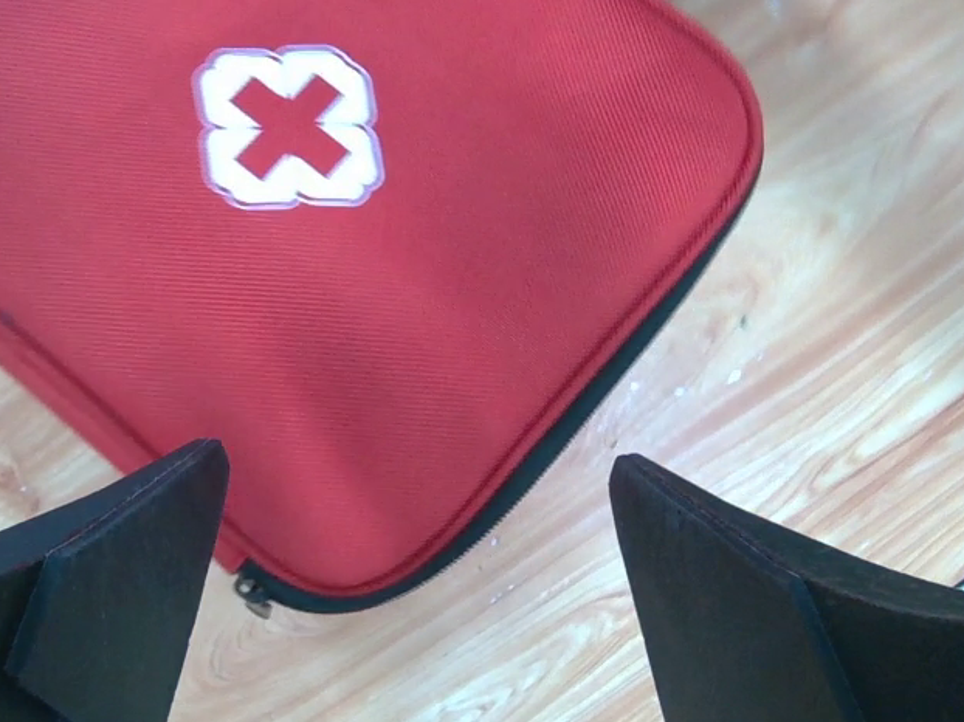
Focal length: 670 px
* **axial distance tip to the red lid fabric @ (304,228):** 8.6 cm.
* **the cross along-axis offset from the gripper tips:** 11.3 cm.
